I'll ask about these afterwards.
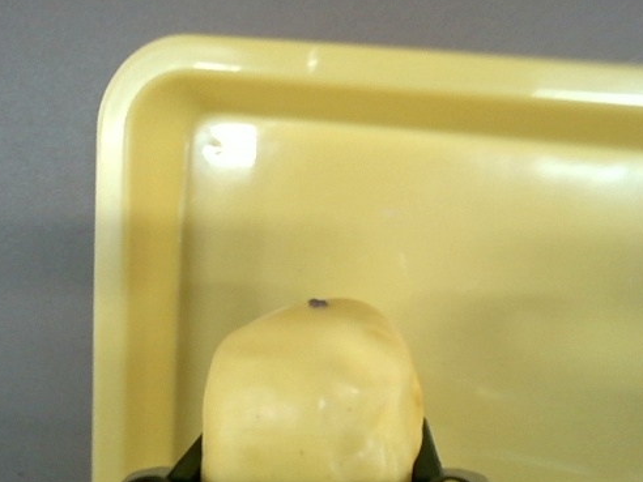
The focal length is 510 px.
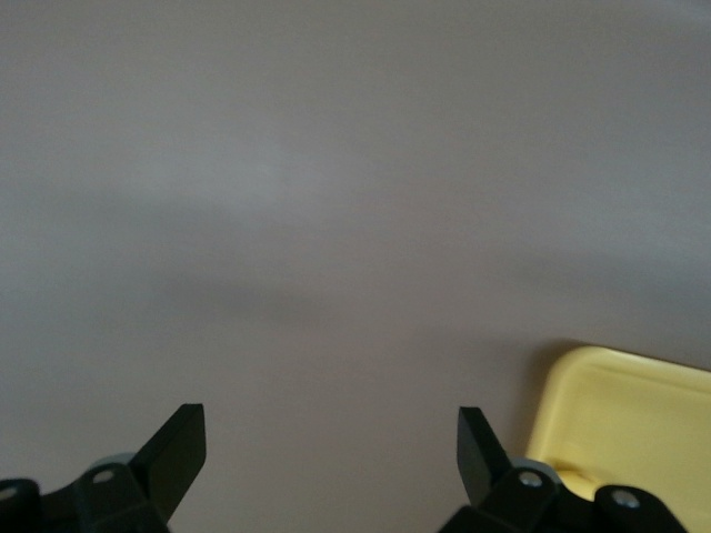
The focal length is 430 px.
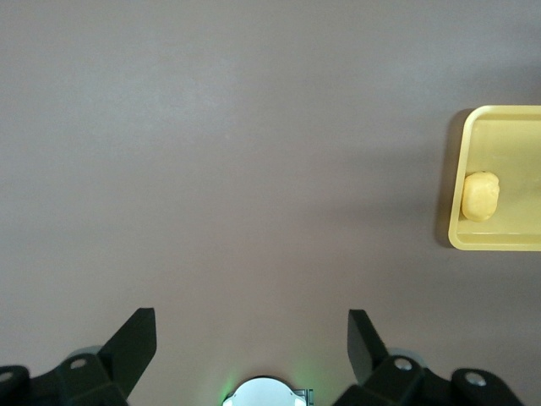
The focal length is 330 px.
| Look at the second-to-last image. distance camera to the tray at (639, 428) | 14.8 in |
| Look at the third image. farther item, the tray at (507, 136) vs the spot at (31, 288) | the spot at (31, 288) |
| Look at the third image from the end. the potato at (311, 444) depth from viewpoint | 4.5 in |
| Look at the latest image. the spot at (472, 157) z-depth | 23.5 in |
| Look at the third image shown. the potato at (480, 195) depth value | 22.6 in |
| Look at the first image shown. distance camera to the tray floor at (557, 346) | 8.7 in |
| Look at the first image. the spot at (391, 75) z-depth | 7.8 in |
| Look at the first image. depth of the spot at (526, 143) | 8.5 in |
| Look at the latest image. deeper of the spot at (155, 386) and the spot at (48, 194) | the spot at (155, 386) |
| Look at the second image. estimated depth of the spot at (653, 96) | 13.6 in |
